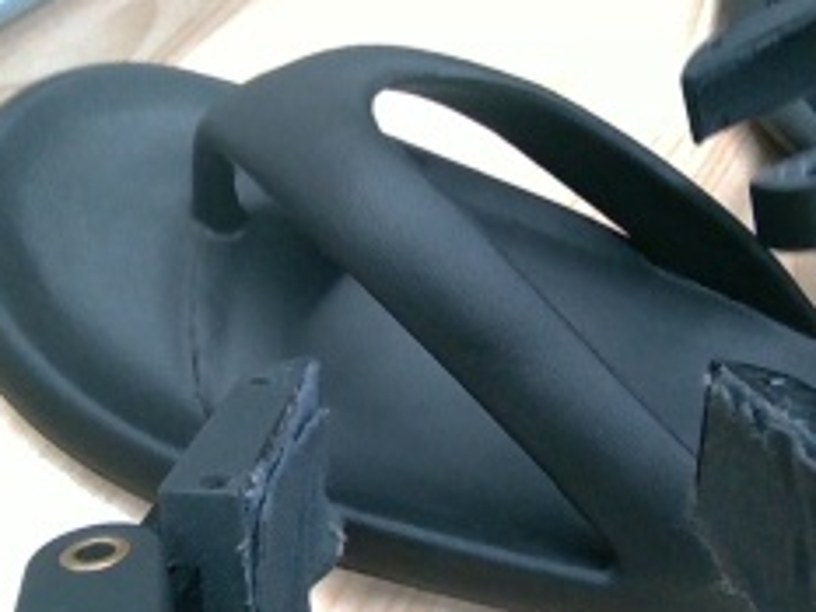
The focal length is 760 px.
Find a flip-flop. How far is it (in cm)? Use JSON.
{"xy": [197, 229], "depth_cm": 18.3}
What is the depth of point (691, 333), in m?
0.211
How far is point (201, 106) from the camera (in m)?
0.198
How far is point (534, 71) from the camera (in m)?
0.263
